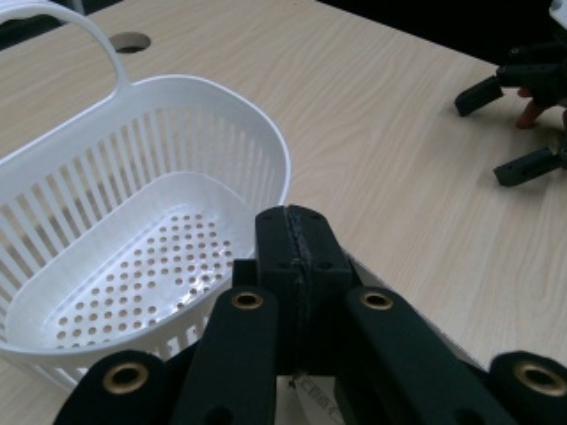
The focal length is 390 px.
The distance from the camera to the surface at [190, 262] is 25.0 cm.
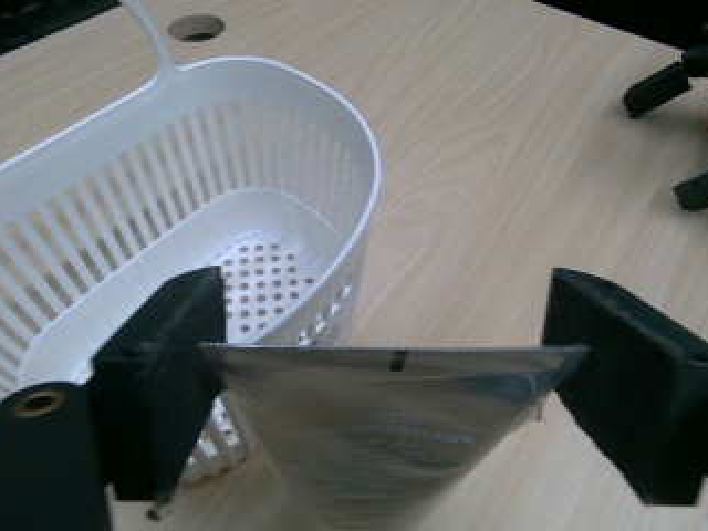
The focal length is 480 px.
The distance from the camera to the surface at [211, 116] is 21.4 cm.
